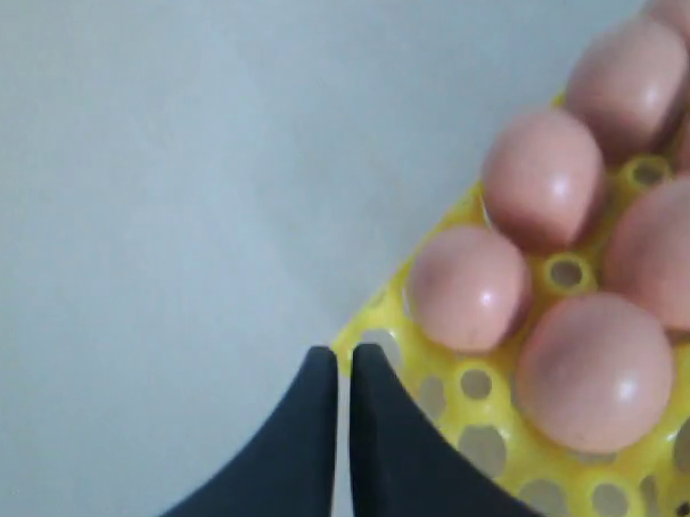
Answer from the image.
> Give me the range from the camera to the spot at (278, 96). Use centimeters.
About 32.7 cm from the camera.
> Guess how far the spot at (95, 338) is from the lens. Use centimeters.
It's roughly 27.2 cm from the lens.
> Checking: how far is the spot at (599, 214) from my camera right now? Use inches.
Around 7.5 in.
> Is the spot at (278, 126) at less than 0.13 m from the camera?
No
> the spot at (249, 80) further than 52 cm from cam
No
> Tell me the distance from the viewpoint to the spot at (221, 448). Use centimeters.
Somewhere near 23.7 cm.
